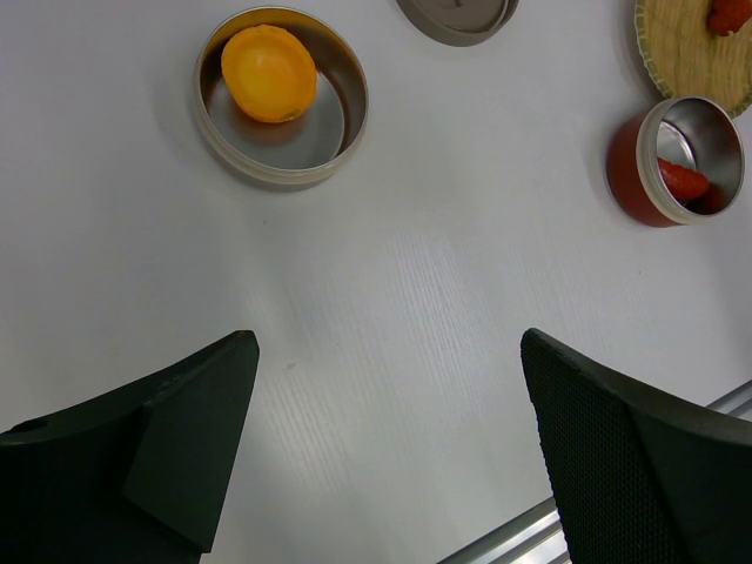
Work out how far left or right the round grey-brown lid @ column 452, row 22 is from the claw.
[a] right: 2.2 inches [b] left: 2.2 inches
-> a
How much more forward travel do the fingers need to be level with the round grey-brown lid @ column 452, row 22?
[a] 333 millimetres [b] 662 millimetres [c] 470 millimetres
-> a
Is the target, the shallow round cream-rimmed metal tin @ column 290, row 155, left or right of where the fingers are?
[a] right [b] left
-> b
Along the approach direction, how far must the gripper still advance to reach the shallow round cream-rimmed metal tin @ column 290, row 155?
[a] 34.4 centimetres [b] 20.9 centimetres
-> b
